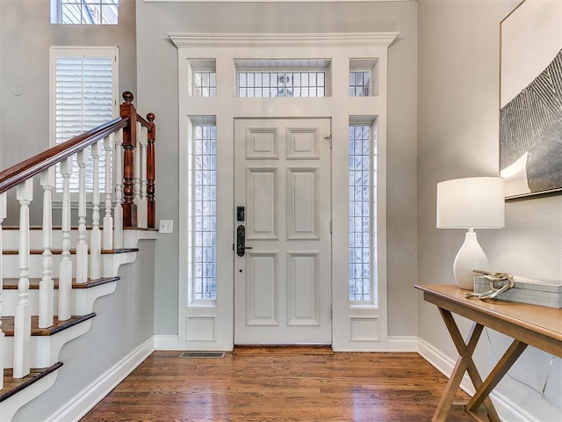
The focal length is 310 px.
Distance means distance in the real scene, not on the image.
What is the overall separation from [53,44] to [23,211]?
9.06 feet

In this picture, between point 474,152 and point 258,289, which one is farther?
point 258,289

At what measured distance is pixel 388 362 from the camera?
8.07ft

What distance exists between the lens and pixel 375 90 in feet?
9.17

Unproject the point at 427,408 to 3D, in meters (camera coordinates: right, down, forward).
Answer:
(0.87, 1.18, 1.83)

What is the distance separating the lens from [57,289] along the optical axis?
1.78 meters

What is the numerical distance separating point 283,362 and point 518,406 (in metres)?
1.48

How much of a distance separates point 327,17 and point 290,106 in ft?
2.82

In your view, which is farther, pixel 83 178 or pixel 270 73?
pixel 270 73

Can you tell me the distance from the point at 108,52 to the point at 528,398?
4.28 metres

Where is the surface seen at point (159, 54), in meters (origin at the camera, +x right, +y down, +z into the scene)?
(-1.09, -1.40, 2.75)

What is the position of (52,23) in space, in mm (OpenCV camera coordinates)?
(-2391, -1960, 3211)

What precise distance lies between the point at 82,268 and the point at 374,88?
268 centimetres

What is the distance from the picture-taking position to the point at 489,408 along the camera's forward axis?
160 cm

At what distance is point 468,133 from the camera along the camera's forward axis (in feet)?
6.62

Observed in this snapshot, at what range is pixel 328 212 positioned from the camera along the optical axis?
275cm

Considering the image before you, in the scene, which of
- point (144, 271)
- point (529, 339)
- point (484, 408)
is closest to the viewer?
point (529, 339)

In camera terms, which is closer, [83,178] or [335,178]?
[83,178]

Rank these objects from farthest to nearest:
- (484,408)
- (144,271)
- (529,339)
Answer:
1. (144,271)
2. (484,408)
3. (529,339)

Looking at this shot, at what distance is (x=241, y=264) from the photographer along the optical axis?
9.00 feet

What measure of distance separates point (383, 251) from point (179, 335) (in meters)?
1.93

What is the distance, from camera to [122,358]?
7.19 feet

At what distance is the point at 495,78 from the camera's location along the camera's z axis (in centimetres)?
178
